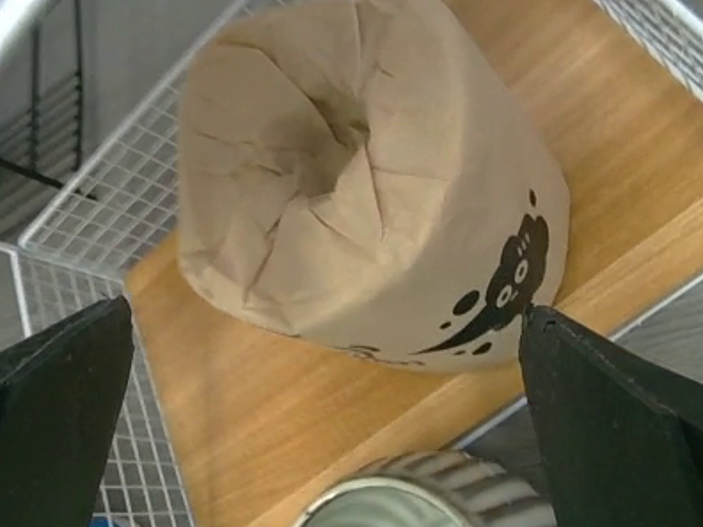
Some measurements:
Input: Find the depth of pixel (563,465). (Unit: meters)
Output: 0.122 m
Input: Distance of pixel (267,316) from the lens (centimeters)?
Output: 19.7 cm
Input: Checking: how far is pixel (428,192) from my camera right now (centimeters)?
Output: 18.1 cm
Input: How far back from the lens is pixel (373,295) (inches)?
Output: 7.4 in
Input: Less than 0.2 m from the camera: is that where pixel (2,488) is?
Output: yes
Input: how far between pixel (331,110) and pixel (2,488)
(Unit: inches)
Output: 6.4 in
